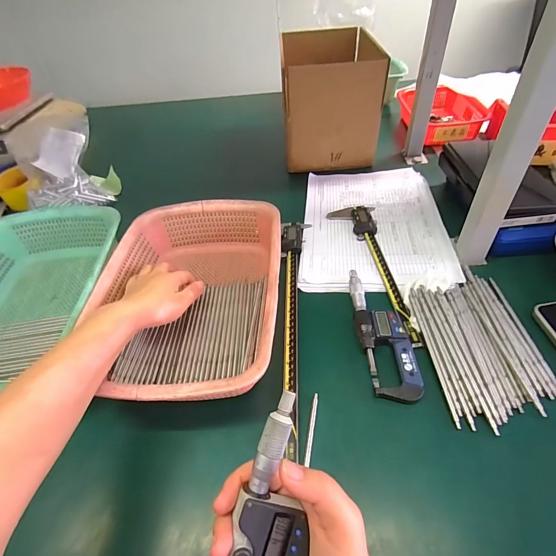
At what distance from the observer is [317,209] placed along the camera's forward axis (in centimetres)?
59.4

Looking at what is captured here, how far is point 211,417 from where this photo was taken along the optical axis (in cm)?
36.3

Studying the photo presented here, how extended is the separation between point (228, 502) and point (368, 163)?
24.50 inches

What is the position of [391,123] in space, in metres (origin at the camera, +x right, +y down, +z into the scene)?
(0.287, -0.390, 0.853)

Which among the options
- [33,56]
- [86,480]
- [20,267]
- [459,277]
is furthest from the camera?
[33,56]

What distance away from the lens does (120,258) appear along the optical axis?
0.453m

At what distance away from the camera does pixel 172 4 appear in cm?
141.4

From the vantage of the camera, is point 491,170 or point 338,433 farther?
point 491,170

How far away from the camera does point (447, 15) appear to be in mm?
513

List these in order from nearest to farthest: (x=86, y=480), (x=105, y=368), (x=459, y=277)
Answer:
(x=105, y=368)
(x=86, y=480)
(x=459, y=277)

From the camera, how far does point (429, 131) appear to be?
2.248 ft

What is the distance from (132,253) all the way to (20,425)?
290 millimetres

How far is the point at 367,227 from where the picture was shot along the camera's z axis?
1.756ft

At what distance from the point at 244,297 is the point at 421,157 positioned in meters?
0.478

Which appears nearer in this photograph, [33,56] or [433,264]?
[433,264]

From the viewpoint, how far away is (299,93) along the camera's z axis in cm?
56.8

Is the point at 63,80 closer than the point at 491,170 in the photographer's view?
No

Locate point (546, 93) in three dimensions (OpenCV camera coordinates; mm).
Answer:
(246, -169, 310)

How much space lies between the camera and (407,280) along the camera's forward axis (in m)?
0.450

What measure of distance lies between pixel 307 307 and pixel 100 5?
1635 millimetres

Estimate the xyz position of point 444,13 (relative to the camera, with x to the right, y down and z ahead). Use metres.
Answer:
(0.252, -0.402, 0.514)

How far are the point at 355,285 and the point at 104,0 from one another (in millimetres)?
1638

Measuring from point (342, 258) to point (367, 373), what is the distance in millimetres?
189
